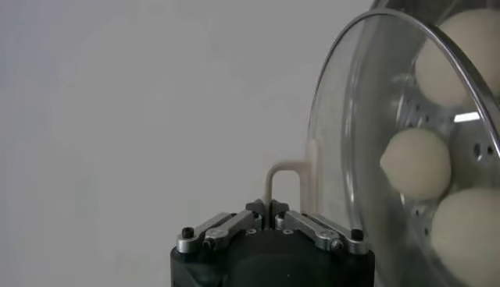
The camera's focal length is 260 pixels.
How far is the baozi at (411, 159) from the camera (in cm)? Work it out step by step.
True size ≈ 6.6 cm
Endpoints: (387, 146), (450, 180)
Size in the image = √((450 − 387)² + (180 − 146)²) = 72 px
Depth = focal length × true size / size in the image = 260 × 6.6 / 72 = 23.8 cm
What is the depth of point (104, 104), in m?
0.493
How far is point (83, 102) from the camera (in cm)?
49.2
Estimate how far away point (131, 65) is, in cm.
49.6
